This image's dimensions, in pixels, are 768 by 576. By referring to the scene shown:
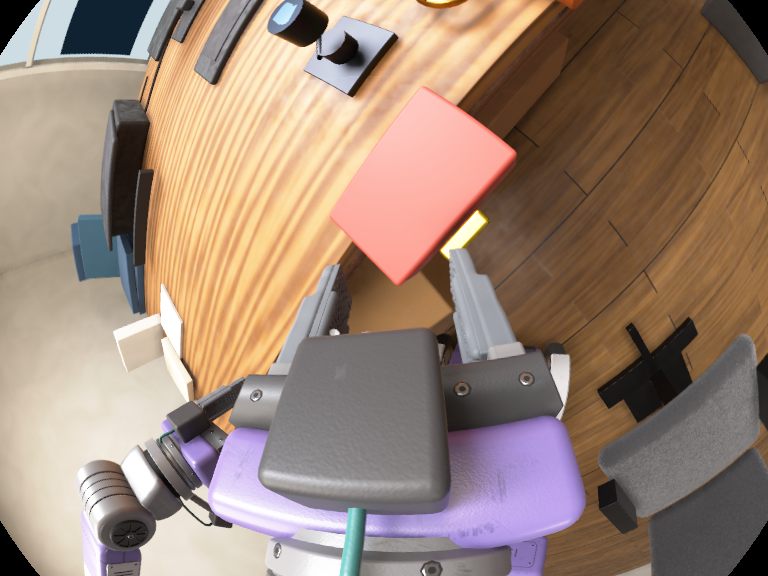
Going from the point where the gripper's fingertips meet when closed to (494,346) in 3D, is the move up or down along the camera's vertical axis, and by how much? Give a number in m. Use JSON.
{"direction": "down", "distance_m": 0.026}

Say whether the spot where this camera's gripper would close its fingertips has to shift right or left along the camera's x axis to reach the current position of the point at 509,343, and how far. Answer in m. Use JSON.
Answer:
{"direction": "right", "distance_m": 0.034}

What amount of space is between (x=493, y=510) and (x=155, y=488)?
0.261 metres

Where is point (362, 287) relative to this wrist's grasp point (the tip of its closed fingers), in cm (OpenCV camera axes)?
(-8.0, 0.5, 75.1)

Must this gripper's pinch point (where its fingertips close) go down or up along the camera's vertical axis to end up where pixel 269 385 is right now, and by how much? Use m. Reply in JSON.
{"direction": "down", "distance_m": 0.037}

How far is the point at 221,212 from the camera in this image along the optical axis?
1.777 feet

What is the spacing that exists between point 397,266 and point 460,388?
0.248m

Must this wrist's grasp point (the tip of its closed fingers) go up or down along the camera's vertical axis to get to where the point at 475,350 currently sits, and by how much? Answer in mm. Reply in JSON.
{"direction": "down", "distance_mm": 28}

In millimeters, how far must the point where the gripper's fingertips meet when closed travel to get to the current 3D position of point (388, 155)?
181

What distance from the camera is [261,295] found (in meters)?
0.539

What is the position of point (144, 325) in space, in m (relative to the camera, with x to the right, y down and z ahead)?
(-1.160, 0.182, 0.939)

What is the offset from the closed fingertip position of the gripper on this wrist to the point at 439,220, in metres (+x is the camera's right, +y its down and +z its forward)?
(0.049, -0.063, 0.112)

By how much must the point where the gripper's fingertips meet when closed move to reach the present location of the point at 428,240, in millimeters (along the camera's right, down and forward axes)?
(39, -44, 124)

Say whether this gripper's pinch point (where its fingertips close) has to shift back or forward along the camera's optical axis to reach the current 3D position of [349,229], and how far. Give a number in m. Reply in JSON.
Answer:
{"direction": "forward", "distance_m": 0.164}

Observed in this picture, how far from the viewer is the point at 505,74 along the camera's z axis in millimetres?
269

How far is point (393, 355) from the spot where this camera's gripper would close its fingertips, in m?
0.109

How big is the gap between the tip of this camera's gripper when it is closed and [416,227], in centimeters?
14.1

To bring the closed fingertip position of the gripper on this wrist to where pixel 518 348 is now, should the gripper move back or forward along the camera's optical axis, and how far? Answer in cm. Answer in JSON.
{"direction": "back", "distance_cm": 7.8}

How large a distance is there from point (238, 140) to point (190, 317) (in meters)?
0.663

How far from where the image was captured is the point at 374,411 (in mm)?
41
